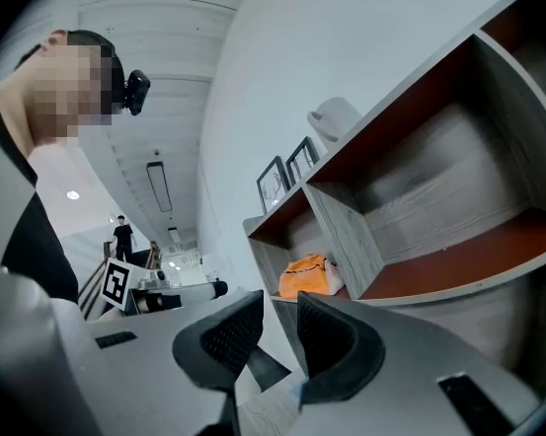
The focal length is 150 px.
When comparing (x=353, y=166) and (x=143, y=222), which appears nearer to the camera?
(x=353, y=166)

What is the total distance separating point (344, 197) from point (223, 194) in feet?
3.200

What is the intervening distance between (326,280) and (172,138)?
2.196 m

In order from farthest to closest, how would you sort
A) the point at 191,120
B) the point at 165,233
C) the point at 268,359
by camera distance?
the point at 165,233, the point at 191,120, the point at 268,359

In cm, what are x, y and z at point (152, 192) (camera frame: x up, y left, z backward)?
(44.9, 212.1, -223.4)

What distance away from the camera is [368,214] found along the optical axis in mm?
276

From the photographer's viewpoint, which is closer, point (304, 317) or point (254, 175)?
point (304, 317)

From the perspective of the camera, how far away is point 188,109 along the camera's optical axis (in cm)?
132.9

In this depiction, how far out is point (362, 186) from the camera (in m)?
0.278

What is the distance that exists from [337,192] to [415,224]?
0.515 ft

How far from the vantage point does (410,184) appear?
0.199 meters

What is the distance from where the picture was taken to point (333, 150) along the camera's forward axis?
184 mm

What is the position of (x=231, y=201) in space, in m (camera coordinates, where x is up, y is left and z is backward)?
(0.107, 0.273, -0.964)

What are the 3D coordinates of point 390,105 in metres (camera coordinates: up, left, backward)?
(0.124, -0.125, -0.111)

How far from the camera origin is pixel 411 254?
0.209 meters

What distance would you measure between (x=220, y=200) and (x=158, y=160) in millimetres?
1455

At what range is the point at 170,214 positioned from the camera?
3057 millimetres

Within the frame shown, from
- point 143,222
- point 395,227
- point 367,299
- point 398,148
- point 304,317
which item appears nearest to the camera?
point 304,317

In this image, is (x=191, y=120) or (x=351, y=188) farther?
(x=191, y=120)

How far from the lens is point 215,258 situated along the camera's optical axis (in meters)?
1.316

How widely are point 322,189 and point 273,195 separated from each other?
264mm

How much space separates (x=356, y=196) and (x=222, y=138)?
98.7 cm

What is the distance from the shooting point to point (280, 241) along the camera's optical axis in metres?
0.535
